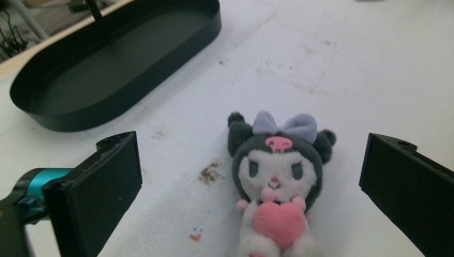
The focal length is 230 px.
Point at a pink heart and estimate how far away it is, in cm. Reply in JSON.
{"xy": [280, 222], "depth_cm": 12.9}
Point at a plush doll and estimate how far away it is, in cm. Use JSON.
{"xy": [280, 154], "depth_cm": 15.5}
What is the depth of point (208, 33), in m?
0.315
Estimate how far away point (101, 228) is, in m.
0.065
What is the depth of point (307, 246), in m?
0.122
